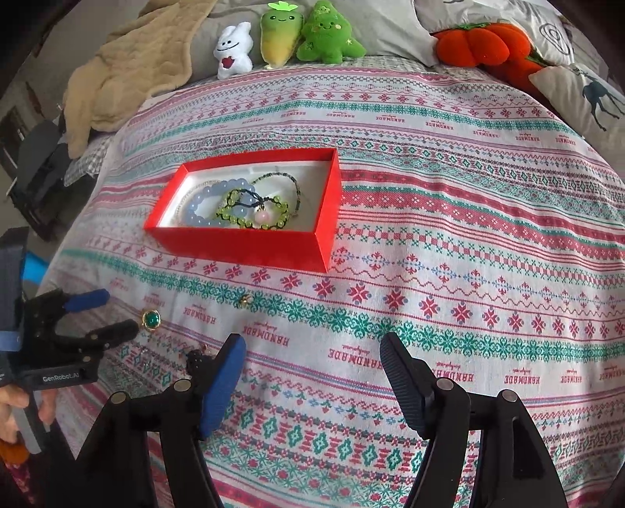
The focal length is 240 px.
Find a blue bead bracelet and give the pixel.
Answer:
(203, 206)

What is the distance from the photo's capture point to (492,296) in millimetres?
159

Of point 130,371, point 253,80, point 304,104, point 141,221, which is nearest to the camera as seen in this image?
point 130,371

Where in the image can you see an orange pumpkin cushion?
(476,45)

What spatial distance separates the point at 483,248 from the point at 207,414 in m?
0.230

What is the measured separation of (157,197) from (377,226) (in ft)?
0.964

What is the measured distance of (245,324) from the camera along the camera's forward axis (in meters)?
0.188

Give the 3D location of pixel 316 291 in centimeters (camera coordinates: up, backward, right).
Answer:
(-1.3, -19.1, 0.3)

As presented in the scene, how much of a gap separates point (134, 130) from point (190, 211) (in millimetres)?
548

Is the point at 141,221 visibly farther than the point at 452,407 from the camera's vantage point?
Yes

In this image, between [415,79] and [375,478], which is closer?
[375,478]

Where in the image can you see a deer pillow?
(589,97)

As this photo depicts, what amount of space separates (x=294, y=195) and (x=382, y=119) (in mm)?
206

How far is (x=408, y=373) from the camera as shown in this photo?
80 millimetres

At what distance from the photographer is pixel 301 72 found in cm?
32.7

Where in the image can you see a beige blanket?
[129,66]

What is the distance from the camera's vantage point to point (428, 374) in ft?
0.255

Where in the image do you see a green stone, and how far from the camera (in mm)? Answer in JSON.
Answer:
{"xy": [151, 320], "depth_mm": 207}

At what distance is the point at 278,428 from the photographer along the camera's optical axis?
0.141m

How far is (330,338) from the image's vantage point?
0.557 feet

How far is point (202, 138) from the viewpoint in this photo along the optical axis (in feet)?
1.018

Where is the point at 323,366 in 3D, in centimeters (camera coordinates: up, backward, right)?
(-6.5, -16.3, 0.7)

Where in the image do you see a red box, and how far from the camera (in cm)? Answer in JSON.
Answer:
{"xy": [250, 244], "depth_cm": 18.0}
